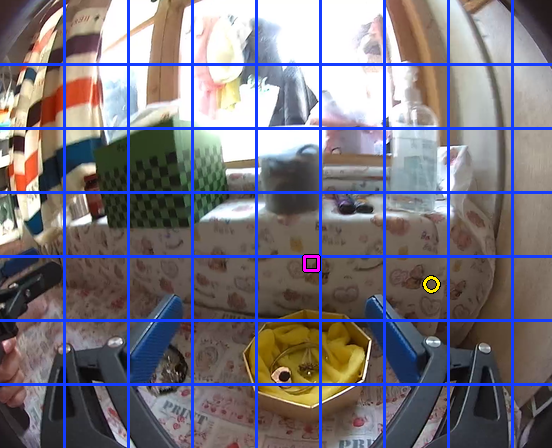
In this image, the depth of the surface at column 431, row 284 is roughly 21.6 centimeters.
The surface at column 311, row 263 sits 25.5 centimeters from the camera.
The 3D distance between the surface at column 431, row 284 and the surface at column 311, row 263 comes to 16.4 centimeters.
